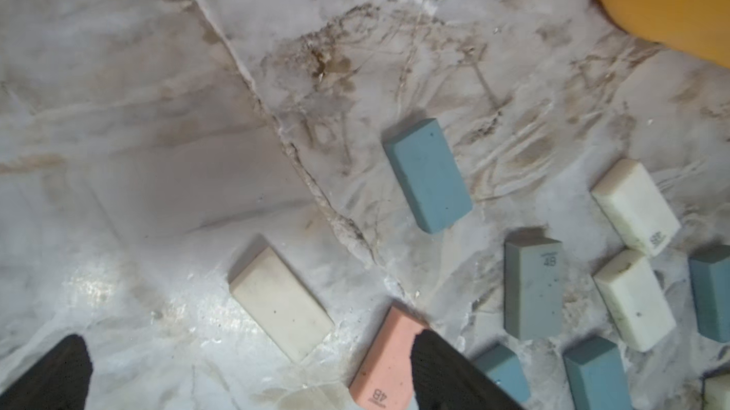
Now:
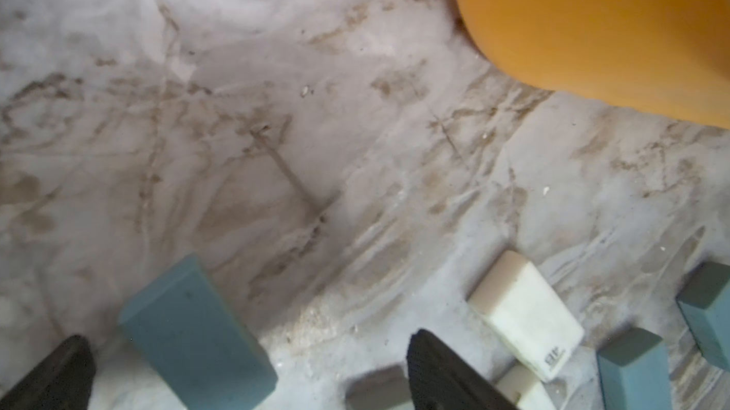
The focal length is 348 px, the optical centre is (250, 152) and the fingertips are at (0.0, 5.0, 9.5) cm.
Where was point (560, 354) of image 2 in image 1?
[662, 238]
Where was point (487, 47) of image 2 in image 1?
[616, 12]
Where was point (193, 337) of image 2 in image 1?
[431, 162]
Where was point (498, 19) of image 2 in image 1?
out of view
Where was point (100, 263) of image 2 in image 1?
[374, 116]
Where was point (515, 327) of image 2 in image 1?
[629, 208]
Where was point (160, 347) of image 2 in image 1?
[412, 163]
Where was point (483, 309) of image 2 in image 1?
[604, 191]
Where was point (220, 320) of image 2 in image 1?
[447, 154]
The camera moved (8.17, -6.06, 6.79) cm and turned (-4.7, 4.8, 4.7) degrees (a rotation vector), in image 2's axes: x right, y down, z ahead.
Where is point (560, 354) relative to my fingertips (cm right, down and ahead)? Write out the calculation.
In image 1: (662, 238)
Lens distortion: small
Corrected for the turn = (662, 238) rotated by (4.7, -4.8, -4.7) degrees = (598, 173)
Disparity in y = 173 - 354 = -181 px
Pixels from centre = 173 - 152 = 21 px
Depth = (focal length * move down - pixels from centre * move ahead) / disparity = (348 * (-6.06) - 21 * 6.79) / (-181) = (-2108.88 - 142.59) / (-181) = -2251.47 / (-181) = 12.4 cm
Right of the camera: about 11.1 cm
Down from the camera: about 6.8 cm
From the fingertips = (right, down, depth) - fingertips = (11.1, 6.8, 12.4) - (0.0, 5.0, 9.5) = (11.1, 1.8, 2.9) cm
Between the fingers? no
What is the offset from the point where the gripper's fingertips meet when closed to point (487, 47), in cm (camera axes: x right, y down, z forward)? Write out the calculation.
In image 1: (616, 12)
Lens distortion: small
Corrected for the turn = (616, 12) rotated by (4.7, -4.8, -4.7) degrees = (559, -37)
Disparity in y = -37 - 47 = -84 px
Pixels from centre = -37 - 152 = -189 px
Depth = (focal length * move down - pixels from centre * move ahead) / disparity = (348 * (-6.06) - (-189) * 6.79) / (-84) = (-2108.88 - (-1283.31)) / (-84) = -825.57 / (-84) = 9.8 cm
Right of the camera: about 6.7 cm
Down from the camera: about -2.8 cm
From the fingertips = (right, down, depth) - fingertips = (6.7, -2.8, 9.8) - (0.0, 5.0, 9.5) = (6.7, -7.8, 0.3) cm
Between the fingers? no
